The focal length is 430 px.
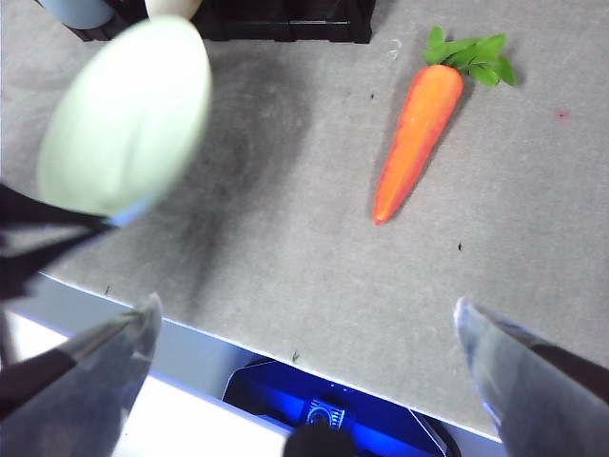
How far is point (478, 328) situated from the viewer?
120mm

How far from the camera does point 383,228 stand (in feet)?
1.21

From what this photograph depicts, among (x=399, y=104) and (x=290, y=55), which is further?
(x=290, y=55)

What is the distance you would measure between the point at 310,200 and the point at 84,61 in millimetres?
389

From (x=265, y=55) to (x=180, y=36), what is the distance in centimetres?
11.3

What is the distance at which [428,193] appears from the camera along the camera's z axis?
0.36 meters

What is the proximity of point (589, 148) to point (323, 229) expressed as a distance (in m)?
0.22

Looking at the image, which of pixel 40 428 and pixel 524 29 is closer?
pixel 40 428

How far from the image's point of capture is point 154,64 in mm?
398

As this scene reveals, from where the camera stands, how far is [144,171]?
1.210 feet

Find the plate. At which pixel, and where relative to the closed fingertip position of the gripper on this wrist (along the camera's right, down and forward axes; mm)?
(128,115), offset (-170, -130, 268)

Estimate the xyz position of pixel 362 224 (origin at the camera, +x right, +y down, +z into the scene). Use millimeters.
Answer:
(44, -3, 377)

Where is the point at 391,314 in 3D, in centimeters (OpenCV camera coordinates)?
(6.4, 7.1, 34.8)

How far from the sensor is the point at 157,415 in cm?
39.3

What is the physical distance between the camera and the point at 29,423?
0.250 feet

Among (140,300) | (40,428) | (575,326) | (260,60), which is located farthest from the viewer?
(260,60)

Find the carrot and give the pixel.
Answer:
(416,138)

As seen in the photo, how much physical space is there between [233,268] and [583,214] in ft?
0.96

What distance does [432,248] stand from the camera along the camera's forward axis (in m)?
0.35
